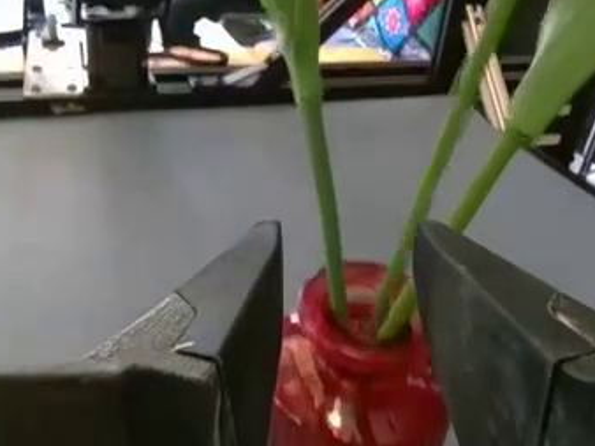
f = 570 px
If the picture were gradually cropped from its right side, which of the stem at column 511, row 141 or the red vase at column 358, row 401 would survive longer? the red vase
Does a tool sliding straight from the stem at column 511, row 141 to the red vase at column 358, row 401 move toward the image's left edge? yes
